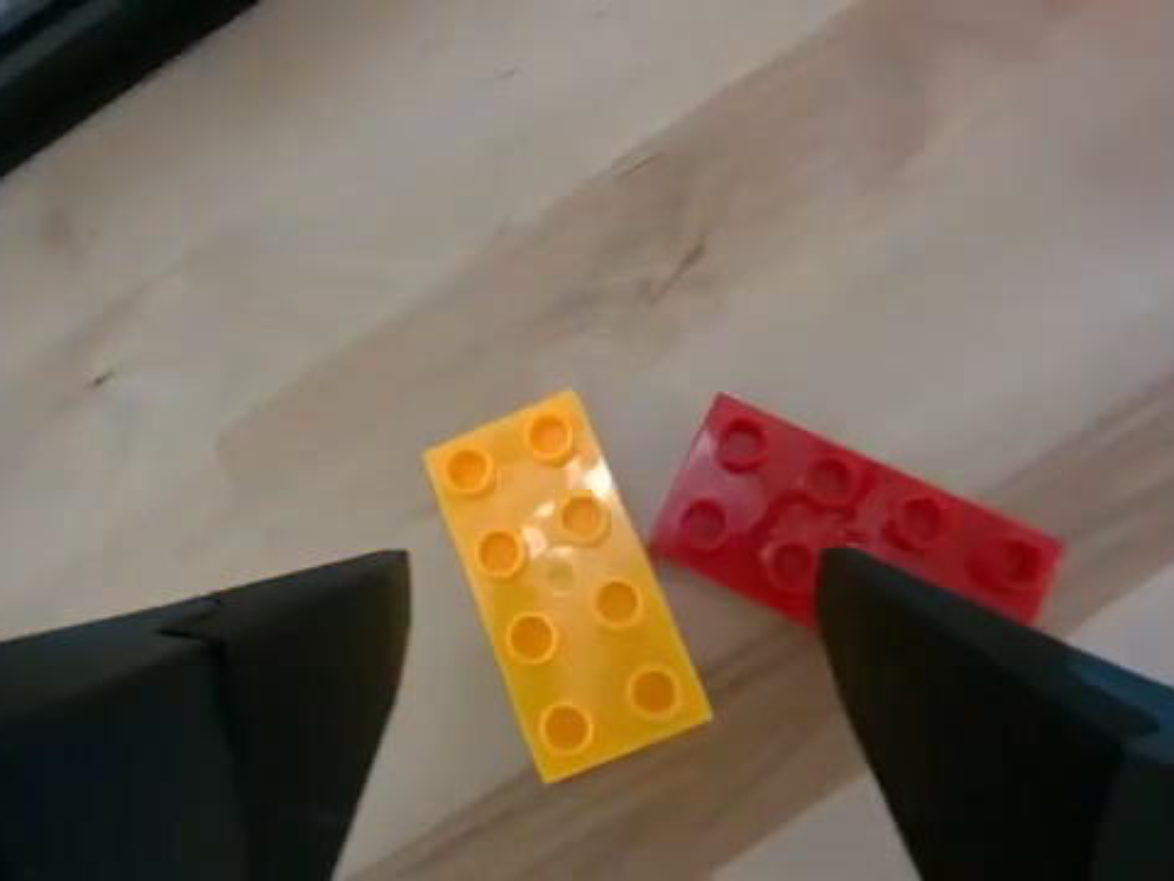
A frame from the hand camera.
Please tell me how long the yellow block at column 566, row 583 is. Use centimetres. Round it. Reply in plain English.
It's about 7 cm long.
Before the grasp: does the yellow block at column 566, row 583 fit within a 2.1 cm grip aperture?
No.
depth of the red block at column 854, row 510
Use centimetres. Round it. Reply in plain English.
The camera is 14 cm from the red block at column 854, row 510.
